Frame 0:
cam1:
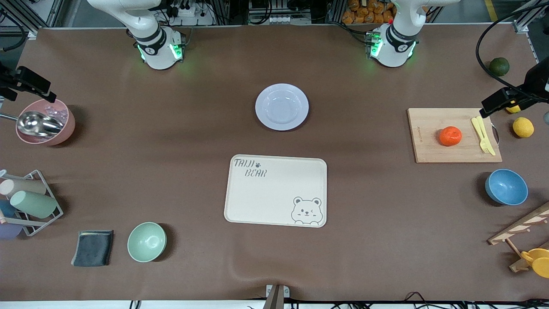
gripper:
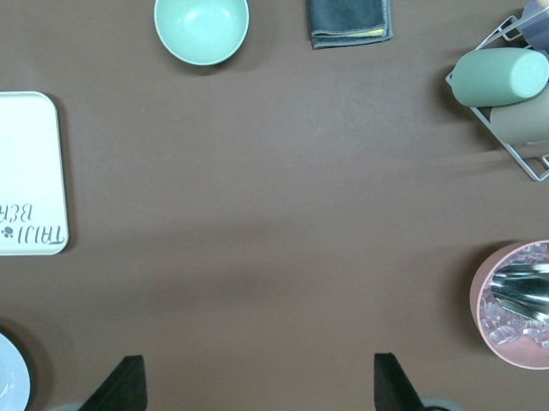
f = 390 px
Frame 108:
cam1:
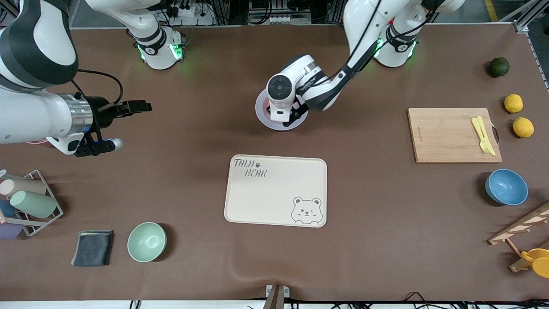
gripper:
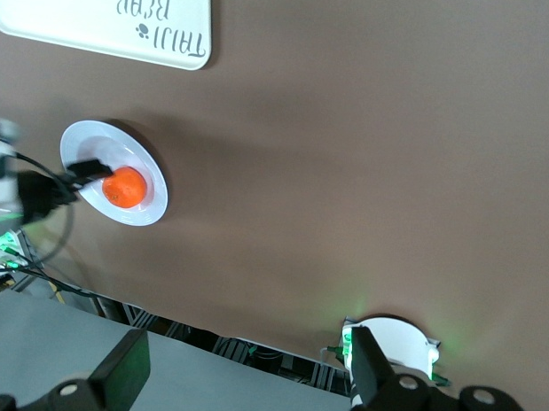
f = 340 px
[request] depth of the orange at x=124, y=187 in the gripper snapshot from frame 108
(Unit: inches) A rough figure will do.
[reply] 24 inches
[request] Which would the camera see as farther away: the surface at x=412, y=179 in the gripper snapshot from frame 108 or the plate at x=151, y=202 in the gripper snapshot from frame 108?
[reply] the plate at x=151, y=202 in the gripper snapshot from frame 108
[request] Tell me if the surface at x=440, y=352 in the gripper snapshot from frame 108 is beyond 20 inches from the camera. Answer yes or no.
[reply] yes
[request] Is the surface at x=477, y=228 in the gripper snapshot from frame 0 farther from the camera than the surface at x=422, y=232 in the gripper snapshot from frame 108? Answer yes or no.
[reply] yes
